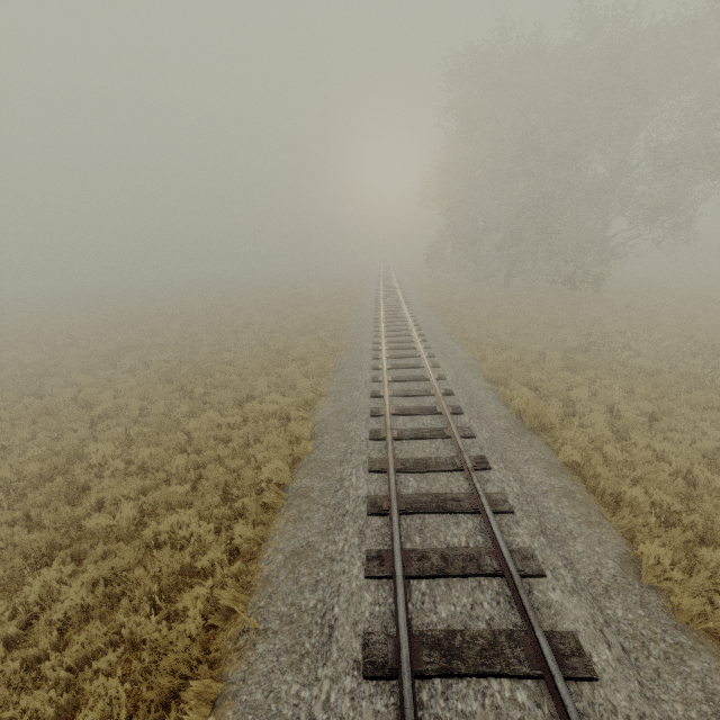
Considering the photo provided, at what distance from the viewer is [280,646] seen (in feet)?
14.6

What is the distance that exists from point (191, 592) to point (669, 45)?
3097 cm

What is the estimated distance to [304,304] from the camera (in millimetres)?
30375

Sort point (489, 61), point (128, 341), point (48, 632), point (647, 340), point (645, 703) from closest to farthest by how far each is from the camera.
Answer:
point (645, 703), point (48, 632), point (647, 340), point (128, 341), point (489, 61)

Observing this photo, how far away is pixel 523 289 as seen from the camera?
29844 mm

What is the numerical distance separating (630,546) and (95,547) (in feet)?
31.0

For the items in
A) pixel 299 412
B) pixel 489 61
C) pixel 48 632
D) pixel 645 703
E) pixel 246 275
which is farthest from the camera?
pixel 246 275

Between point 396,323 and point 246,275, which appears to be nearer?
point 396,323

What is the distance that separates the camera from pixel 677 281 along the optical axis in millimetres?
30984

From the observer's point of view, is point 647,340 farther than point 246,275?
No

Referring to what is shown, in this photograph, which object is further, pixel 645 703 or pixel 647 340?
pixel 647 340

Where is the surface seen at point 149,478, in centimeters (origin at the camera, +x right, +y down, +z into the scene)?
(-486, 274, 830)

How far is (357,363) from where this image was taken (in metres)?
14.5

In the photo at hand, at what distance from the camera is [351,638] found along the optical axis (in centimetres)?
436

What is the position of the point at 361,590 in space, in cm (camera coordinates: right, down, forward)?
(2, 316, 495)

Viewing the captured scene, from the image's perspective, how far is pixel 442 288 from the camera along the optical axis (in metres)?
34.5

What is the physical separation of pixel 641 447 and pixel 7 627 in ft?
39.7

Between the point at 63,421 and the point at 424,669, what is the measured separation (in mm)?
12834

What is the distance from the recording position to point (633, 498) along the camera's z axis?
657 centimetres

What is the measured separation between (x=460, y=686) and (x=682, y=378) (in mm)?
13152

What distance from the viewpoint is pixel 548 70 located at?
79.2 feet
